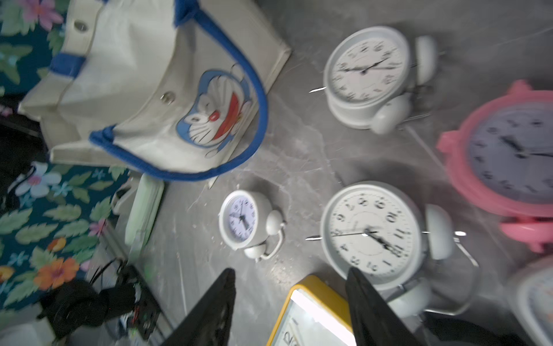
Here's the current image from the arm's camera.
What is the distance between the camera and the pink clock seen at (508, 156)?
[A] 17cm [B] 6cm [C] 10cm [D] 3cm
A
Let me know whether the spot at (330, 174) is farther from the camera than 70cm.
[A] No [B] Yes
A
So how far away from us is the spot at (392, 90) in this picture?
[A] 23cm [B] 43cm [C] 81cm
A
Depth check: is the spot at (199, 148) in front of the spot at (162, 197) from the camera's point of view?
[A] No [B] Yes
B
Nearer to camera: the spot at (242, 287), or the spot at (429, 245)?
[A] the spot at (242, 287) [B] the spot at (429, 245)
B
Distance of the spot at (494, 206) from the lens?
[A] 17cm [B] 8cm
A
